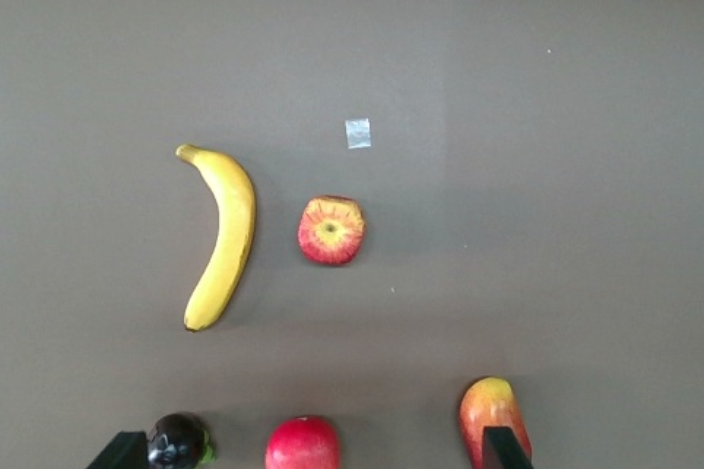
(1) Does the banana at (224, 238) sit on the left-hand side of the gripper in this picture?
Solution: yep
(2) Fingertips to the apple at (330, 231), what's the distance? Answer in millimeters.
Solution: 378 millimeters
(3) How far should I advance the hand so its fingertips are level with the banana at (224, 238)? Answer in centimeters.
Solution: 40.6 centimeters
